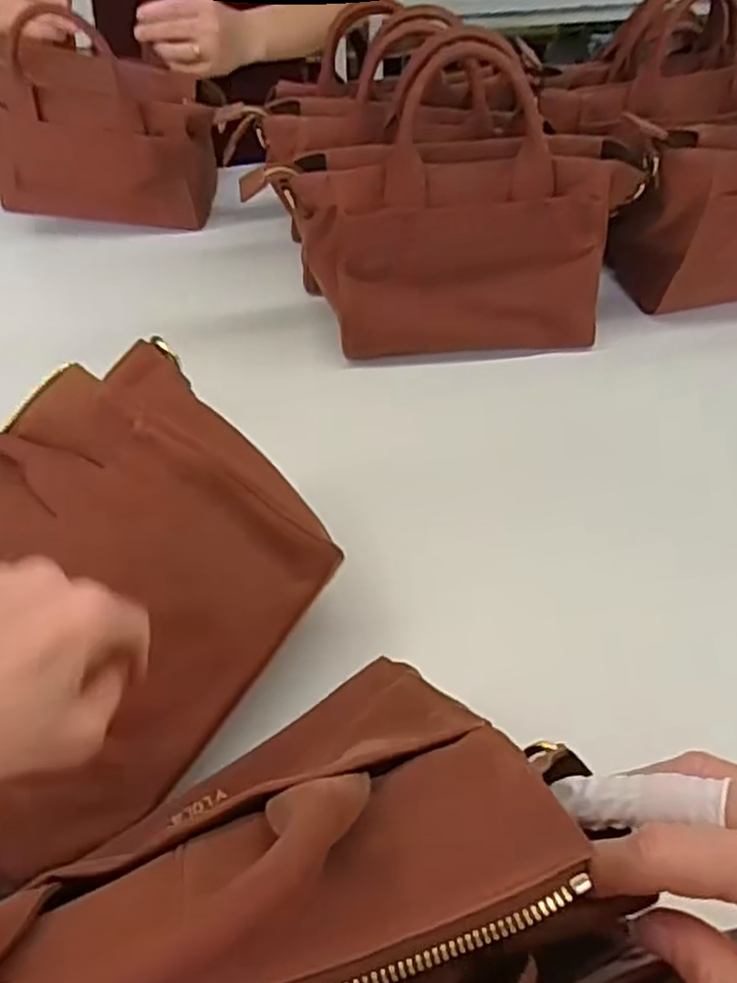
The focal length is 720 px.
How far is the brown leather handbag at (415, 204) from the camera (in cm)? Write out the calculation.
Edges: (354, 360), (630, 158)
True size ≈ 30.2 cm
Apparent size = √((630 - 354)² + (360 - 158)²) = 342 px
Depth = focal length × true size / apparent size = 720 × 30.2 / 342 = 63.6 cm
